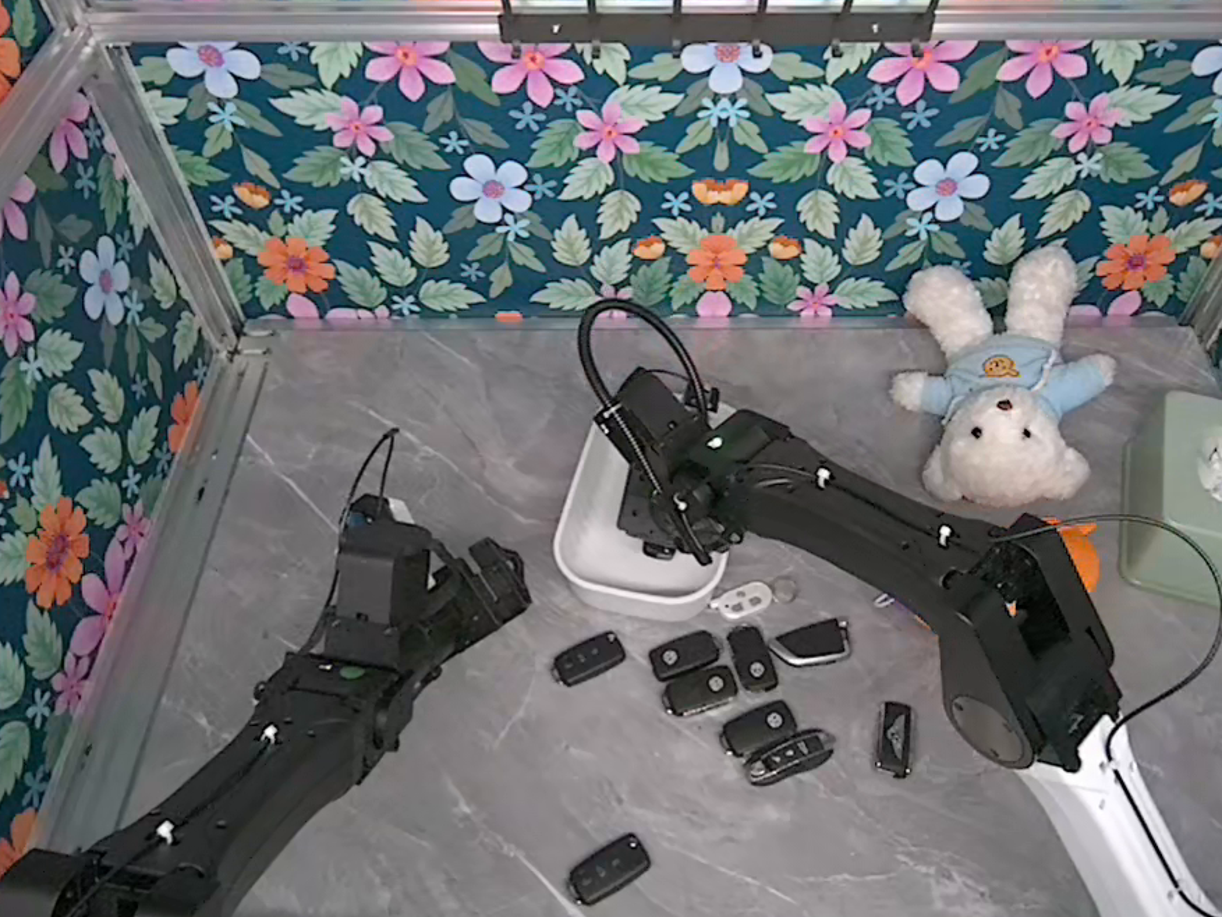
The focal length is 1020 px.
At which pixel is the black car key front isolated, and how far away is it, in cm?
(616, 866), 82.7 cm
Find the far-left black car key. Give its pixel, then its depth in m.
(574, 664), 0.941 m
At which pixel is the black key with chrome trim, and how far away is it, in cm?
(786, 761), 87.5 cm
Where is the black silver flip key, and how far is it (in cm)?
(806, 645), 95.8 cm
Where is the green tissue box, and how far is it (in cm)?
(1204, 501), 96.1 cm
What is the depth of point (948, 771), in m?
0.891
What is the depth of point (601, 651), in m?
0.951
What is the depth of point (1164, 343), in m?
1.231
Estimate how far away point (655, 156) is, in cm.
108.6
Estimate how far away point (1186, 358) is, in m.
1.198
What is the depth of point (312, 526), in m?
1.057
